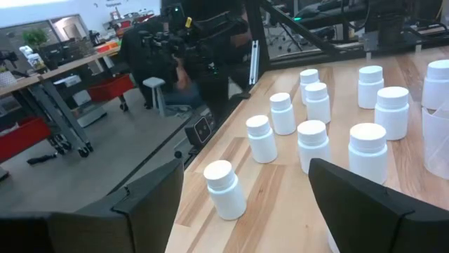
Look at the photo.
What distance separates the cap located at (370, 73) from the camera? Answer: Looks like 0.387 m.
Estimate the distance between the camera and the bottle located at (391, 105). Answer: Somewhere near 0.309 m.
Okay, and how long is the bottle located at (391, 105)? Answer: close to 0.077 m
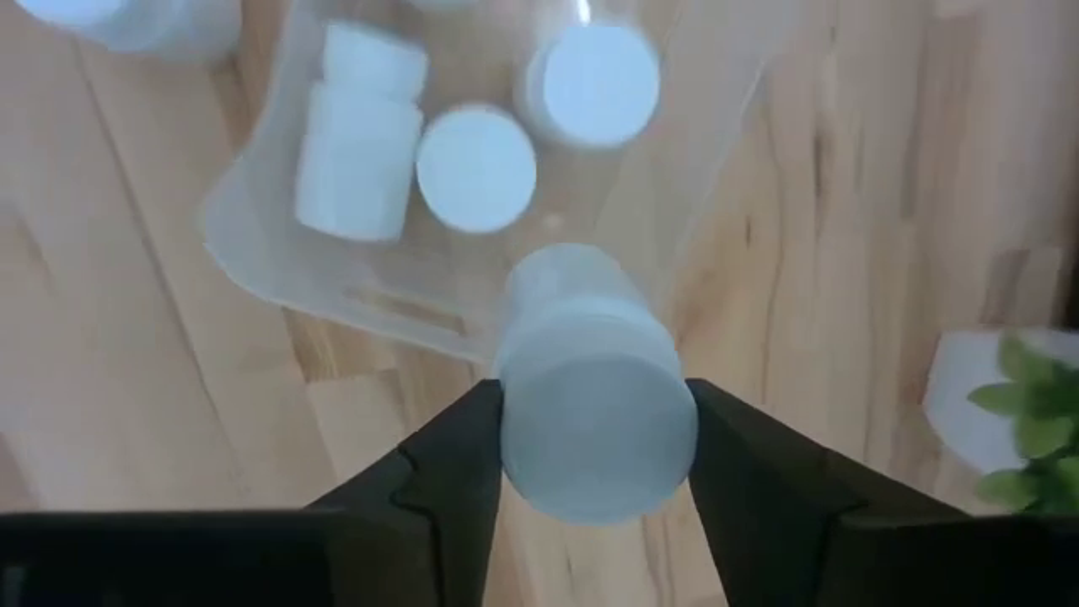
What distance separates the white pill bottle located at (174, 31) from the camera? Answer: Looks like 0.169 m.
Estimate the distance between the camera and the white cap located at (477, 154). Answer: Somewhere near 0.163 m.
